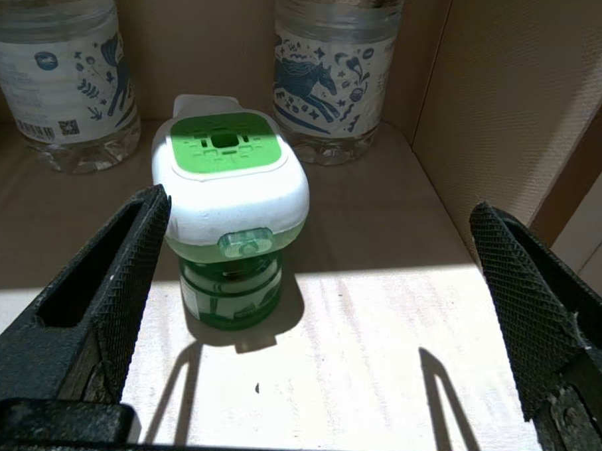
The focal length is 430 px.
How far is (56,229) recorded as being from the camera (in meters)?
0.224

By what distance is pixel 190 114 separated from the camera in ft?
0.542

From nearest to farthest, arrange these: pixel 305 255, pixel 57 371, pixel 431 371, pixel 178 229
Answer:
pixel 57 371
pixel 178 229
pixel 431 371
pixel 305 255

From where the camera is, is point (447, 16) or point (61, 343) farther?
point (447, 16)

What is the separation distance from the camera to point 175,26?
0.270 m

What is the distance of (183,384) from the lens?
6.74 inches

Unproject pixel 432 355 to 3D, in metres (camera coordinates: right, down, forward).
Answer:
(0.056, 0.056, 0.187)

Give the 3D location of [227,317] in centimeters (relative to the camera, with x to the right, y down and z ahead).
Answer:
(-3.1, 3.9, 18.0)

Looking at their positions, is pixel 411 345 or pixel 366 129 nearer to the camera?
pixel 411 345

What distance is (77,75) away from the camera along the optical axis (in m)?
0.222

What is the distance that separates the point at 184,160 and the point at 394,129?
20.5cm

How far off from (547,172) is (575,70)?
0.129 ft

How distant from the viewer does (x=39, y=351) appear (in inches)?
2.62

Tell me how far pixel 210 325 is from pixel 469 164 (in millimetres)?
156

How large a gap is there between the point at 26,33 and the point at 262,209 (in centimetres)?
16.2

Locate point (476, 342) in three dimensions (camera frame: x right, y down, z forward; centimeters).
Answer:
(7.7, 5.1, 19.1)

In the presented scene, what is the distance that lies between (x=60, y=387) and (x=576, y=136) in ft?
0.582

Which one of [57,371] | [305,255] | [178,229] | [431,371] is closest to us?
[57,371]

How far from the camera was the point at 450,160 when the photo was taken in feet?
0.823

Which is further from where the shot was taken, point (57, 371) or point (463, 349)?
point (463, 349)

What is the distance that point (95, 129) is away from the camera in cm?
24.6

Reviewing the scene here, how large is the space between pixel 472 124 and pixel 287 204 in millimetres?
133

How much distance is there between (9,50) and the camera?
20.6cm
